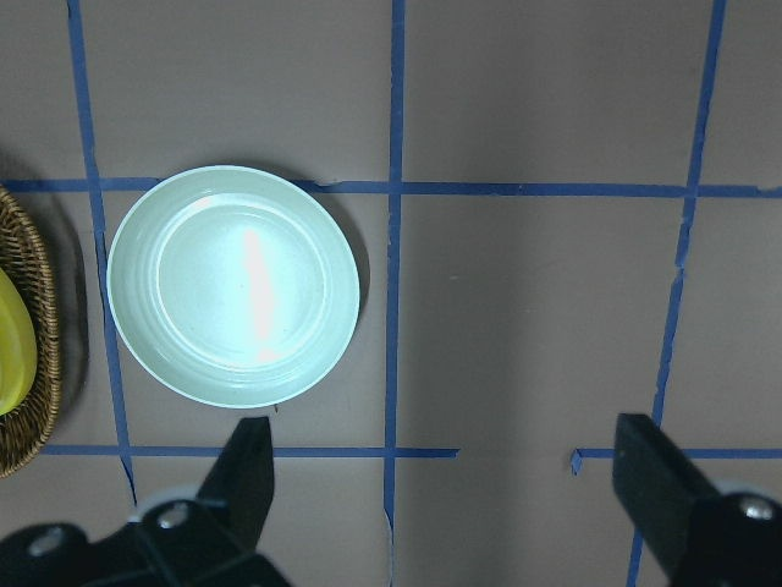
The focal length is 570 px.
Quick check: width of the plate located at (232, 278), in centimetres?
20 cm
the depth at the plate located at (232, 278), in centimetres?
47 cm
